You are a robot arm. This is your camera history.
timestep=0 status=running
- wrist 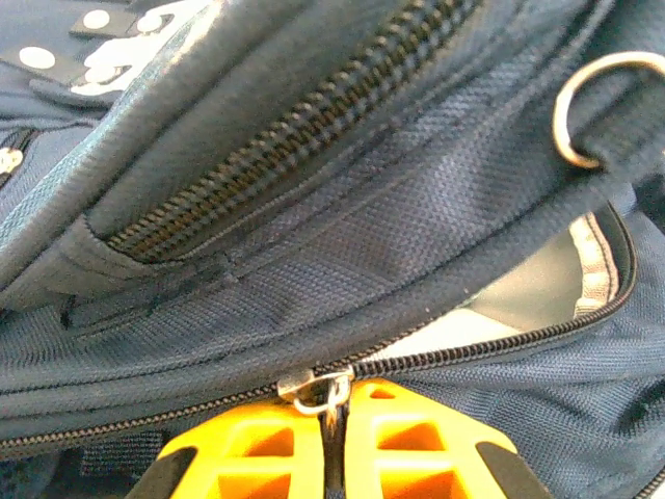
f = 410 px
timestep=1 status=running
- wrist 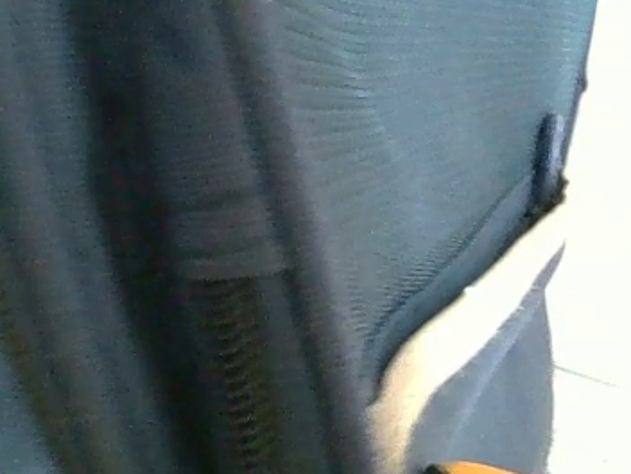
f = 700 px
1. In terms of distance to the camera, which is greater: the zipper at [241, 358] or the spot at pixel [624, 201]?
The more distant is the spot at pixel [624, 201].
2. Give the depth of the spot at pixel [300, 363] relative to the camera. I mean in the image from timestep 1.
Close to 8.7 centimetres.
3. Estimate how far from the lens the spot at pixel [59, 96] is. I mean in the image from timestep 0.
That's 18.4 centimetres.
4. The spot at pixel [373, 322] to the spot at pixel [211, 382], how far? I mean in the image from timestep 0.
~3.3 centimetres
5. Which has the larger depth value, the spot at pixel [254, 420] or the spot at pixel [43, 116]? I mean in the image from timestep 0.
My answer is the spot at pixel [43, 116].
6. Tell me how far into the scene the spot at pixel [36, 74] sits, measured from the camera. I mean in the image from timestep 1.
The spot at pixel [36, 74] sits about 7.0 centimetres away.
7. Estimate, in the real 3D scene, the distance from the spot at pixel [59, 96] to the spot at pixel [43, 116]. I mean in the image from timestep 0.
roughly 1.2 centimetres
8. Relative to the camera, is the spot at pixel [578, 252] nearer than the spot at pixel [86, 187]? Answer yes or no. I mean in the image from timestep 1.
no
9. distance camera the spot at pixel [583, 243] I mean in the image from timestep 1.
I'd say 78.9 centimetres.
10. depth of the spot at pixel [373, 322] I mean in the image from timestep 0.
Its depth is about 7.2 centimetres.
